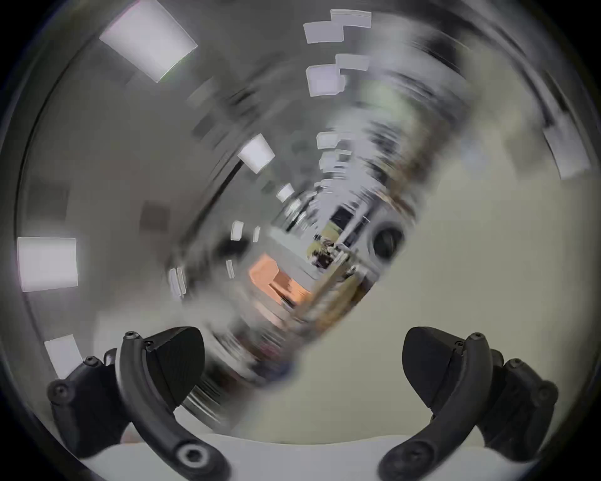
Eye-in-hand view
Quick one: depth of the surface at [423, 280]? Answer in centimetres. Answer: 62.6 cm
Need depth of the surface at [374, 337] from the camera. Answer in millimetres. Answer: 591 mm
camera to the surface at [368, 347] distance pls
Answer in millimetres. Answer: 566 mm
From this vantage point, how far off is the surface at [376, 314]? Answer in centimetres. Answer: 72.5 cm
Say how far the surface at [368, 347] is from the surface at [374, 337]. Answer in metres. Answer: 0.047 m
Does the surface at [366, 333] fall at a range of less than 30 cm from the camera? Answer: No
